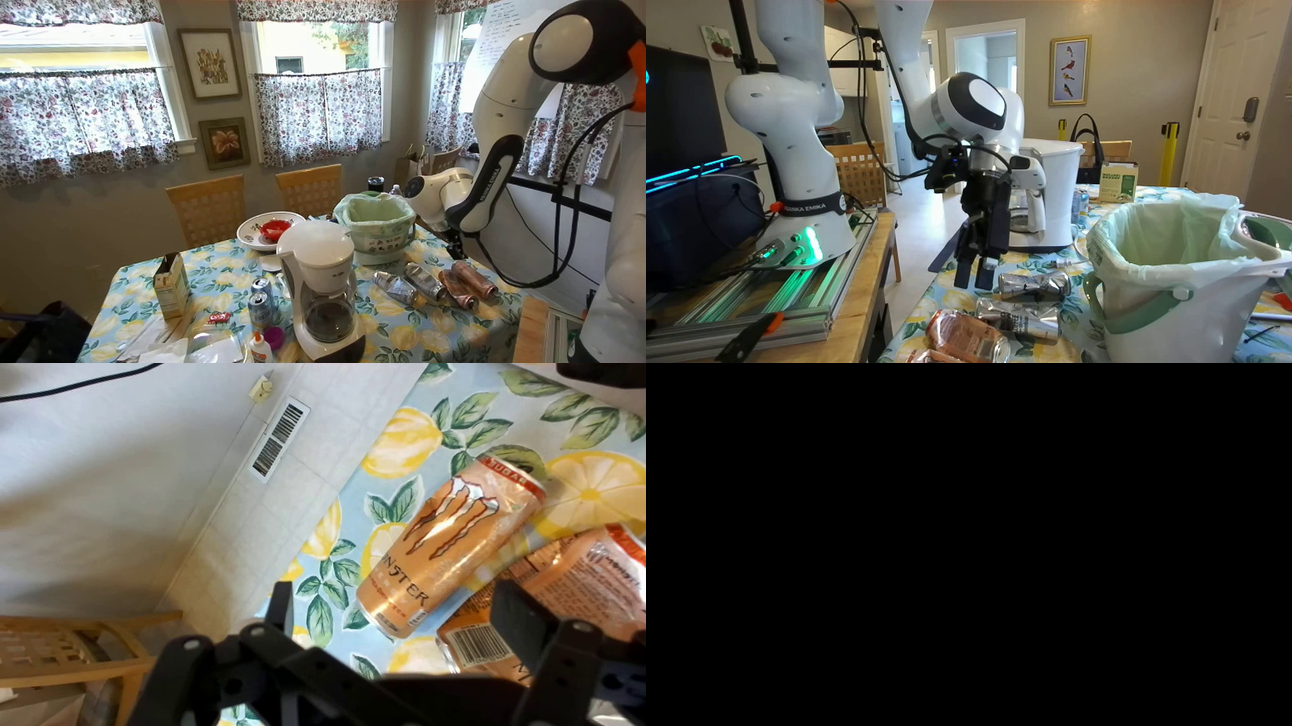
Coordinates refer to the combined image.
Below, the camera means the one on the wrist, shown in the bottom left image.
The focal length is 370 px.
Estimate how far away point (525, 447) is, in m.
0.290
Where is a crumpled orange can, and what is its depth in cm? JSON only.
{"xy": [479, 647], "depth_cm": 24.8}
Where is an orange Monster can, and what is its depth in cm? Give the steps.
Pixel: (449, 550)
Edges: (367, 617), (519, 469)
Size in pixels = √((519 - 367)² + (617 - 469)²) = 212 px
True size ≈ 14.6 cm
Depth = focal length × true size / size in pixels = 370 × 14.6 / 212 = 25.5 cm
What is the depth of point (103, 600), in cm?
145.3
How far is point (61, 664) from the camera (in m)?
1.003
